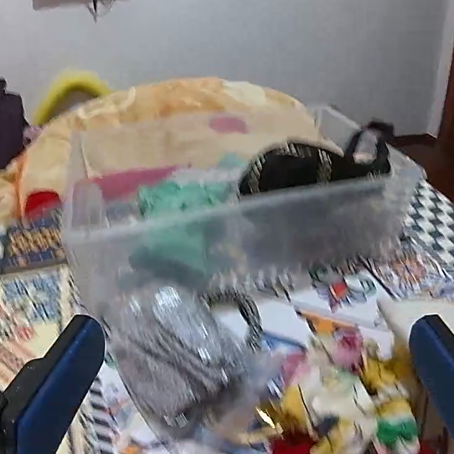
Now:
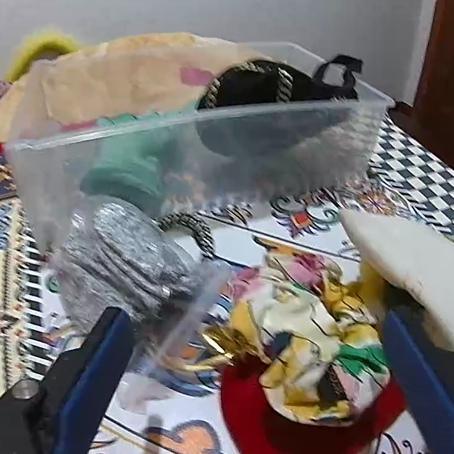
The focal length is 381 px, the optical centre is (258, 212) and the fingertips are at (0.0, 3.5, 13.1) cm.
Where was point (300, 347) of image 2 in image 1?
[345, 428]
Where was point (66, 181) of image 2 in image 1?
[117, 258]
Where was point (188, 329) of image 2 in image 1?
[244, 407]
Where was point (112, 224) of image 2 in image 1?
[170, 314]
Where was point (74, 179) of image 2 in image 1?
[124, 255]
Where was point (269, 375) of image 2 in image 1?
[318, 451]
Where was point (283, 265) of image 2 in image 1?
[328, 349]
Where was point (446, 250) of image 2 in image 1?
out of view
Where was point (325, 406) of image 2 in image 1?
out of view
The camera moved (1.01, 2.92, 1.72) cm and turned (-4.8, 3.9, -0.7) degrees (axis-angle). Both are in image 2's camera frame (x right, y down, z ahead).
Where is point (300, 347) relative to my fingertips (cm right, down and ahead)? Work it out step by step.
Match in image 1: (345, 428)
Lens distortion: too large to triangulate
Estimated depth ≈ 12.6 cm
Right of the camera ≈ 1.5 cm
Down from the camera ≈ 4.7 cm
Offset = (right, down, depth) − fingertips = (1.5, 4.7, 12.6) − (0.0, 3.5, 13.1) = (1.5, 1.2, -0.5) cm
Would closing now pinch that exact spot? maybe
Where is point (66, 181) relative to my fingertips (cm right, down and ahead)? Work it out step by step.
Match in image 1: (117, 258)
Lens distortion: too large to triangulate
Estimated depth ≈ 18.9 cm
Right of the camera ≈ -10.5 cm
Down from the camera ≈ -1.7 cm
Offset = (right, down, depth) − fingertips = (-10.5, -1.7, 18.9) − (0.0, 3.5, 13.1) = (-10.5, -5.2, 5.8) cm
Would closing now pinch that exact spot? no
